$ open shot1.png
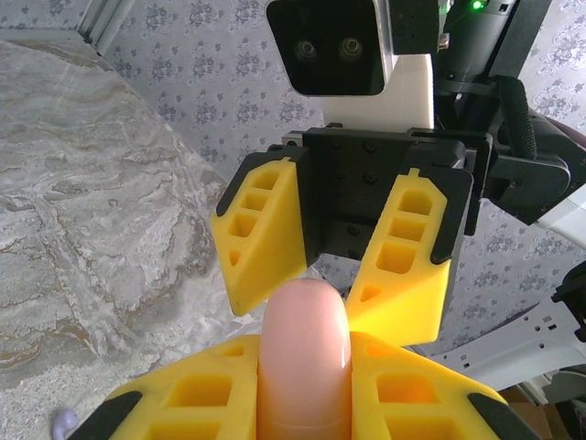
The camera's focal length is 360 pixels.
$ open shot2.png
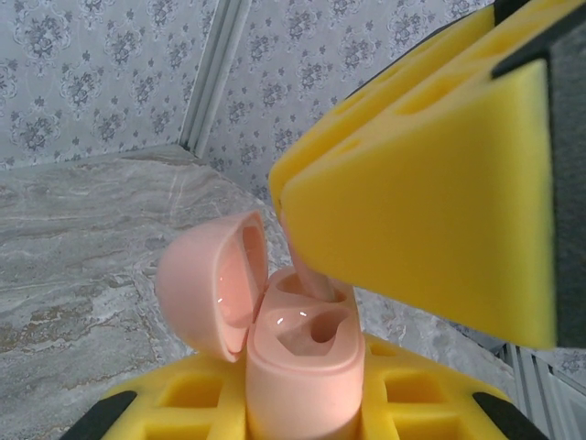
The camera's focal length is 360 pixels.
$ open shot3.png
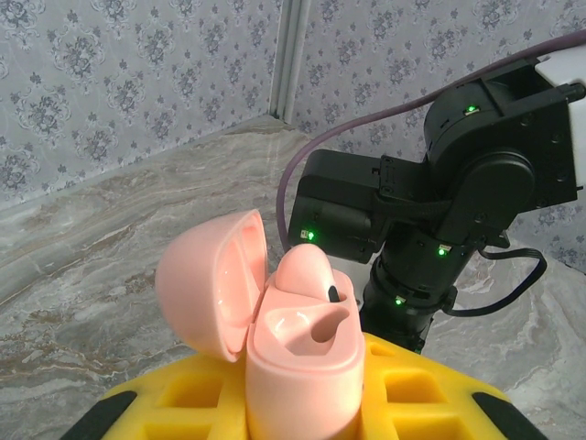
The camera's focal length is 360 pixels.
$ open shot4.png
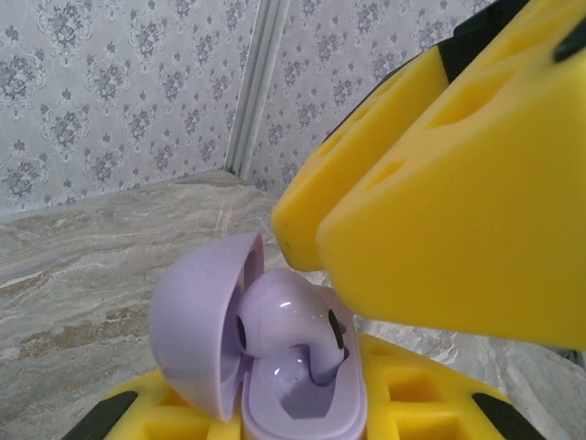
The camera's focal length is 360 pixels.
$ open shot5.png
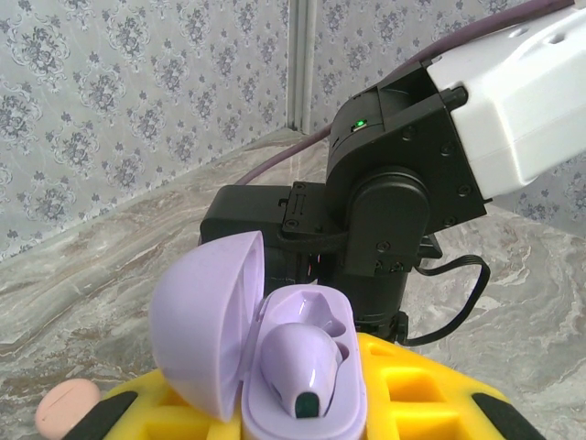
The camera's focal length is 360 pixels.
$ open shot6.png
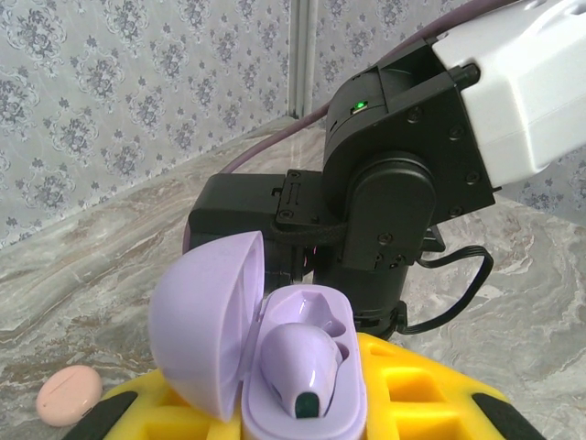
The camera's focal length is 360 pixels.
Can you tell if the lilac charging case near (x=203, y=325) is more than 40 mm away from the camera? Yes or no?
yes

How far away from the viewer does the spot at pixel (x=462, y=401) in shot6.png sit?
60 mm

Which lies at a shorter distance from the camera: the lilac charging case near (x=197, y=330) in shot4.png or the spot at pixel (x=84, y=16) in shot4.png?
the lilac charging case near (x=197, y=330) in shot4.png

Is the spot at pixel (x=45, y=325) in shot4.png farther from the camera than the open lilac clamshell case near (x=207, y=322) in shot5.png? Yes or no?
yes

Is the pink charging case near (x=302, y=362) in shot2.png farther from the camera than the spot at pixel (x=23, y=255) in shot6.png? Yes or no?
no

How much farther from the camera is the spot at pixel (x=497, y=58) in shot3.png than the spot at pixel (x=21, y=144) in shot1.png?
145 mm

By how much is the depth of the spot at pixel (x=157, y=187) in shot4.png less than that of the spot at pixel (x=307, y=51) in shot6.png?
149 mm

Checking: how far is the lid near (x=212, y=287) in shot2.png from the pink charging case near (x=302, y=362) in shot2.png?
20 mm

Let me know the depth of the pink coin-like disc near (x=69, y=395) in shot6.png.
308 mm

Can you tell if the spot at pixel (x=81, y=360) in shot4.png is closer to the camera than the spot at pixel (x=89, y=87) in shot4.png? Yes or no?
yes

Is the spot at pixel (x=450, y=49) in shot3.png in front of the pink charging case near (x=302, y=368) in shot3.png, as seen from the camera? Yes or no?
no

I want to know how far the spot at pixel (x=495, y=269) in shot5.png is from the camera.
483 mm

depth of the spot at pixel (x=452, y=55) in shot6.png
128 mm

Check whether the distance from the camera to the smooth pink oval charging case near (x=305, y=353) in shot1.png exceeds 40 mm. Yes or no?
yes

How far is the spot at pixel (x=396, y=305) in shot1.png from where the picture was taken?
103 mm

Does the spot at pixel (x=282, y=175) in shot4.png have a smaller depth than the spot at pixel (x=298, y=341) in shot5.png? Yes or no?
no

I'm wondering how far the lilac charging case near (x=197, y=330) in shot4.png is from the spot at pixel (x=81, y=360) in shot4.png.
327 mm

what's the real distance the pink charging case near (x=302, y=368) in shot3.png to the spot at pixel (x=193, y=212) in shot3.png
481 mm

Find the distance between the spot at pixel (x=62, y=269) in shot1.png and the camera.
368 mm

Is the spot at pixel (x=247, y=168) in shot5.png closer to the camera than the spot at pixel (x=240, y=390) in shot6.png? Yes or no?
no

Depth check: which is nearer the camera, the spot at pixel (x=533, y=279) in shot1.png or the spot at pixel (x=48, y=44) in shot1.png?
the spot at pixel (x=48, y=44) in shot1.png

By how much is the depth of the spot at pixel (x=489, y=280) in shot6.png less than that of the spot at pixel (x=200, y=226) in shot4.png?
104 mm

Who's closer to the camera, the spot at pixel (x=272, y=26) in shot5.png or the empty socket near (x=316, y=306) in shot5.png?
the empty socket near (x=316, y=306) in shot5.png

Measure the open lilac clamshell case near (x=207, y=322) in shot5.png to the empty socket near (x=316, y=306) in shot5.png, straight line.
28 mm

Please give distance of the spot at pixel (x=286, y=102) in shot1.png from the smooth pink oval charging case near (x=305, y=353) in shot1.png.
642 mm

